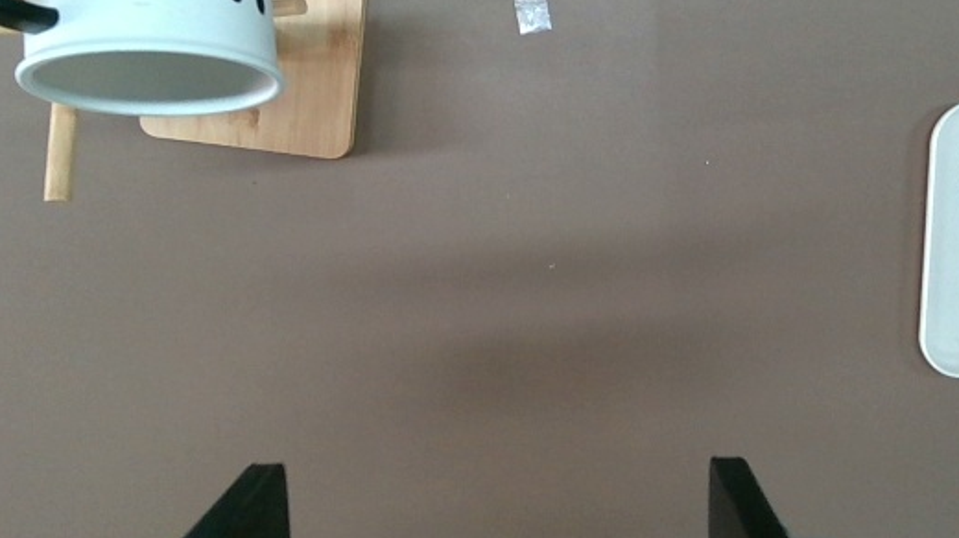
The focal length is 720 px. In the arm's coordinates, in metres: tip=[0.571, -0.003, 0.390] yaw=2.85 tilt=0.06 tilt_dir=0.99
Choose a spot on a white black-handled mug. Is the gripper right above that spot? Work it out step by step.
White black-handled mug: at (142, 15)
Spot straight below the gripper: (543, 213)
Offset right in the picture ≈ -0.133 m
Offset up in the picture ≈ 0.119 m
Picture right, in the arm's axes = (cos(yaw), sin(yaw)) = (cos(2.85), sin(2.85)) = (-0.958, 0.287)
Picture up, in the arm's axes = (-sin(yaw), cos(yaw)) = (-0.287, -0.958)
Move = offset right × picture right + offset up × picture up = -0.133 × (-0.958, 0.287) + 0.119 × (-0.287, -0.958) = (0.093, -0.152) m
New position = tip + move = (0.571, -0.003) + (0.093, -0.152) = (0.664, -0.155) m
Length of the move = √(0.093² + (-0.152)²) = 0.178 m
Lined up (within 0.02 m)? 0.178 ≥ 0.02, so no
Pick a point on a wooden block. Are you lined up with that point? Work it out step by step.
Wooden block: at (310, 120)
Spot straight below the gripper: (543, 213)
Offset right in the picture ≈ -0.174 m
Offset up in the picture ≈ 0.075 m
Picture right, in the arm's axes = (cos(yaw), sin(yaw)) = (cos(2.85), sin(2.85)) = (-0.958, 0.287)
Picture up, in the arm's axes = (-sin(yaw), cos(yaw)) = (-0.287, -0.958)
Move = offset right × picture right + offset up × picture up = -0.174 × (-0.958, 0.287) + 0.075 × (-0.287, -0.958) = (0.145, -0.122) m
New position = tip + move = (0.571, -0.003) + (0.145, -0.122) = (0.716, -0.125) m
Length of the move = √(0.145² + (-0.122)²) = 0.189 m
Lined up (within 0.02 m)? 0.189 ≥ 0.02, so no
